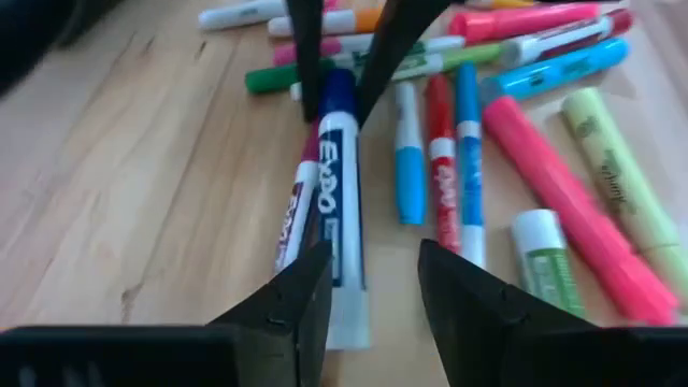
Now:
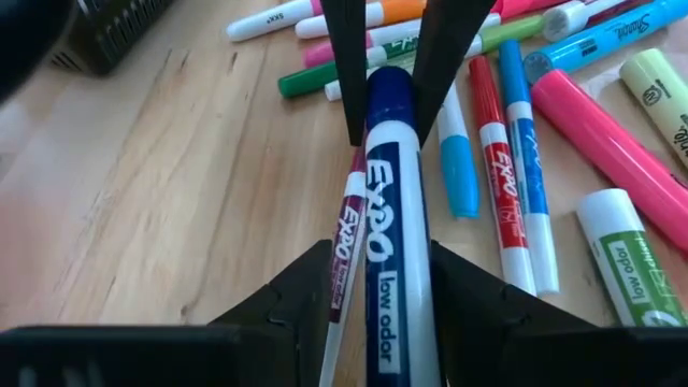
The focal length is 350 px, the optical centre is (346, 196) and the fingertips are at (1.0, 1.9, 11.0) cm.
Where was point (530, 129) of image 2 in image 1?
[475, 147]
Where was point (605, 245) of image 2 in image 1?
[531, 259]
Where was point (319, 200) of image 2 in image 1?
[275, 196]
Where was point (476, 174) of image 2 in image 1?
[424, 185]
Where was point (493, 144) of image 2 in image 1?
[440, 158]
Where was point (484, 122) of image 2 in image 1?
[435, 136]
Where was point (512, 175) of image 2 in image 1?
[452, 188]
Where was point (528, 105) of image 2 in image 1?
[476, 125]
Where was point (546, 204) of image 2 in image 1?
[482, 218]
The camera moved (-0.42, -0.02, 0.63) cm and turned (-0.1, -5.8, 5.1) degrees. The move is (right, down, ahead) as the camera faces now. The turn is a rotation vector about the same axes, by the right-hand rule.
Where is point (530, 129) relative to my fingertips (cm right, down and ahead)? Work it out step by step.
Match in image 1: (475, 147)
Lens distortion: small, but the point shifts too little to triangulate reliably
Estimated depth ≈ 15.6 cm
Right of the camera = (x - centre x) · depth / focal length = (530 - 346) · 15.6 / 350 = 8.2 cm
Down from the camera = (y - centre y) · depth / focal length = (129 - 196) · 15.6 / 350 = -3.0 cm
Offset = (right, down, depth) - fingertips = (8.2, -3.0, 15.6) - (1.0, 1.9, 11.0) = (7.2, -4.9, 4.6) cm
If I closed now, would that point be between the fingertips? no
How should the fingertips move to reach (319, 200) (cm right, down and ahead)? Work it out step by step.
Match in image 1: (275, 196)
Lens distortion: small
Corrected for the turn = (275, 196) rotated by (0.1, 5.8, -5.1) degrees = (311, 200)
Disparity in x = 311 - 319 = -8 px, too small to triangulate
Estimated depth ≈ 14.7 cm
Right of the camera = (x - centre x) · depth / focal length = (319 - 346) · 14.7 / 350 = -1.1 cm
Down from the camera = (y - centre y) · depth / focal length = (200 - 196) · 14.7 / 350 = 0.2 cm
Offset = (right, down, depth) - fingertips = (-1.1, 0.2, 14.7) - (1.0, 1.9, 11.0) = (-2.1, -1.7, 3.7) cm
If I closed now, would that point be between the fingertips? no
